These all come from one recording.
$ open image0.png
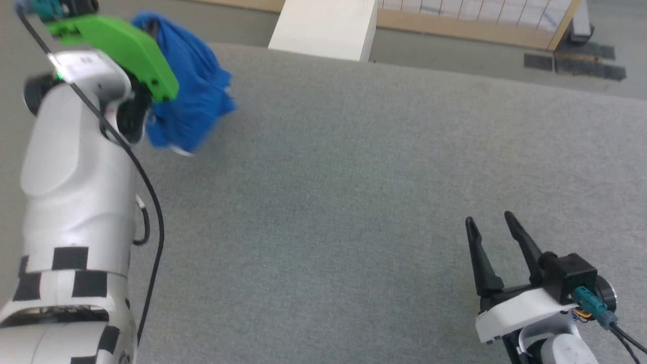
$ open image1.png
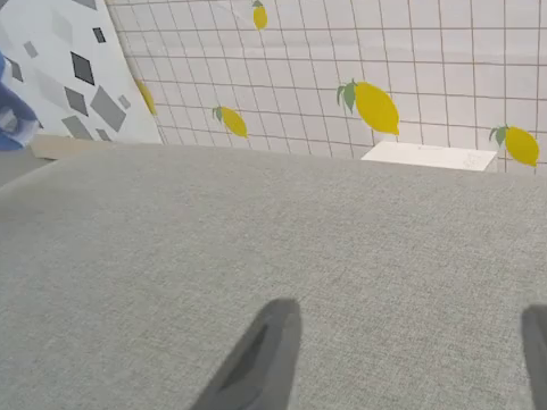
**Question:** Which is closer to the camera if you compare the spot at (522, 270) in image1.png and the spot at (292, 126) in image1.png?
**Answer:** the spot at (522, 270) in image1.png

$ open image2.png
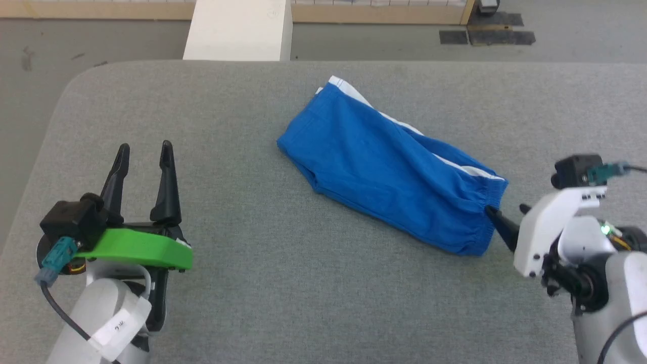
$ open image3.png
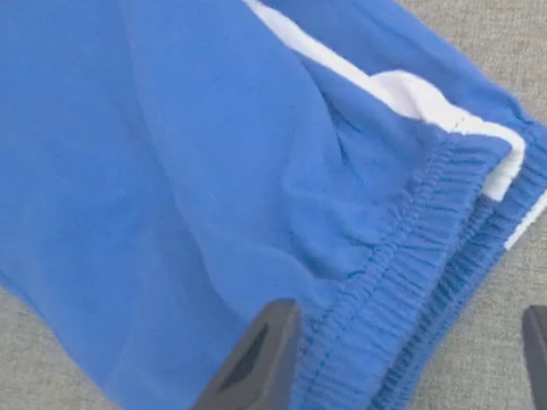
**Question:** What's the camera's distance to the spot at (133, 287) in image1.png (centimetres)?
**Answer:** 32.3 centimetres

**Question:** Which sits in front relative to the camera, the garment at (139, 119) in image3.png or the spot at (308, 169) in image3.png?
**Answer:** the spot at (308, 169) in image3.png

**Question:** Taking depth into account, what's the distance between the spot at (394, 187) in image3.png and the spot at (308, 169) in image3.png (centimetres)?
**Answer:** 2.2 centimetres

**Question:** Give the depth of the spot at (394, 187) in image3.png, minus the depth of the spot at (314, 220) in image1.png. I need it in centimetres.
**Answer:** -20.7 centimetres

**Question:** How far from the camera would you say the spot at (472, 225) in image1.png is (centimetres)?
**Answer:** 30.2 centimetres

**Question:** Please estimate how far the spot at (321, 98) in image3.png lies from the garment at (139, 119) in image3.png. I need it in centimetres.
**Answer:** 5.5 centimetres

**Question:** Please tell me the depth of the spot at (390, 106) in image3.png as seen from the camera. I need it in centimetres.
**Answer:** 15.1 centimetres

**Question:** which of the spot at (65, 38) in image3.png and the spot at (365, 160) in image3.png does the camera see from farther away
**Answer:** the spot at (65, 38) in image3.png

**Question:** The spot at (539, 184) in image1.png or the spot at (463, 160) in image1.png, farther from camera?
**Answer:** the spot at (463, 160) in image1.png

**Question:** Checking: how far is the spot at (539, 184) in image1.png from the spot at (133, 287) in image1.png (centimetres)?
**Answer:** 25.2 centimetres

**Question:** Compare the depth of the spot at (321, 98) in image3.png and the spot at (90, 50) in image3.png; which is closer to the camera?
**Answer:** the spot at (321, 98) in image3.png

